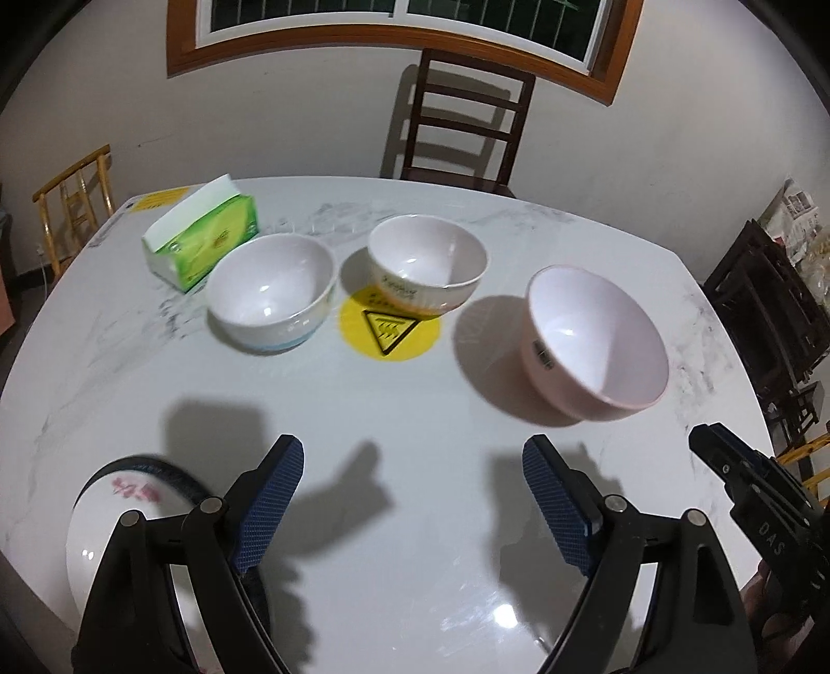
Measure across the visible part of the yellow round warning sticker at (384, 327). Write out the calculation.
True size ≈ 9.5 cm
Edges: (342, 307), (428, 349)
Size in pixels = sqrt((428 - 342)^2 + (349 - 307)^2) = 96 px
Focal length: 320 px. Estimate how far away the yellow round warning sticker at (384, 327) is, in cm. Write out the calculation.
Distance = focal length * true size / size in pixels = 320 * 9.5 / 96 = 31.7 cm
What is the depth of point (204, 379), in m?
0.242
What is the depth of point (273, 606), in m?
0.150
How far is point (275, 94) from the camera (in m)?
0.691
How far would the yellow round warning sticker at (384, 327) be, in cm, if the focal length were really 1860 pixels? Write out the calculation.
Distance = focal length * true size / size in pixels = 1860 * 9.5 / 96 = 184.1 cm
